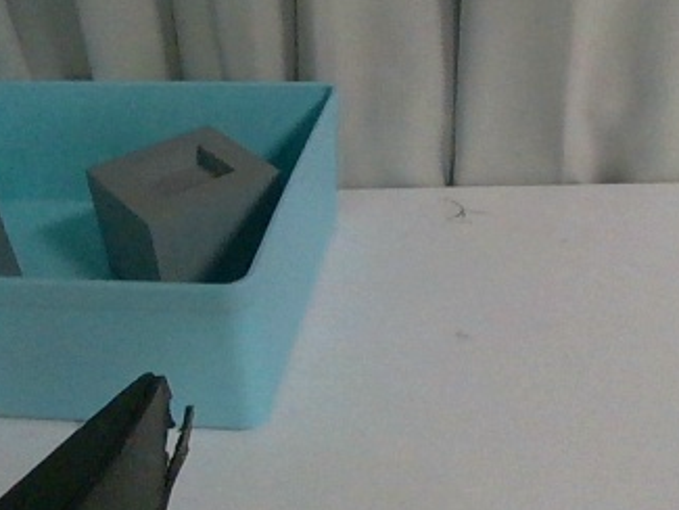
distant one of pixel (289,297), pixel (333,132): pixel (333,132)
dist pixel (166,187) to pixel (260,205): 58 mm
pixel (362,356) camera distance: 502 mm
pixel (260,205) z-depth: 515 mm
